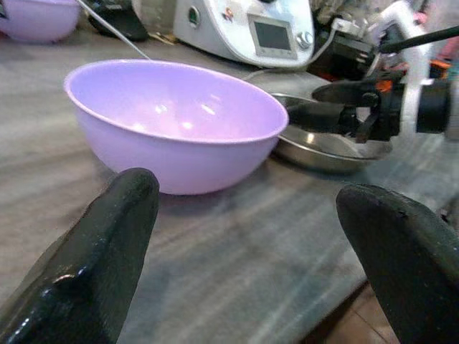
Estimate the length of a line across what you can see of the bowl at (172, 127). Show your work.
True size ~ 12.1 cm
Opposite edges: (71, 99), (268, 154)
Size in pixels = sqrt((268 - 71)**2 + (154 - 99)**2) = 205 px
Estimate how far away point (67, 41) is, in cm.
47.3
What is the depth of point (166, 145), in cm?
14.5
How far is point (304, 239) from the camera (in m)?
0.195
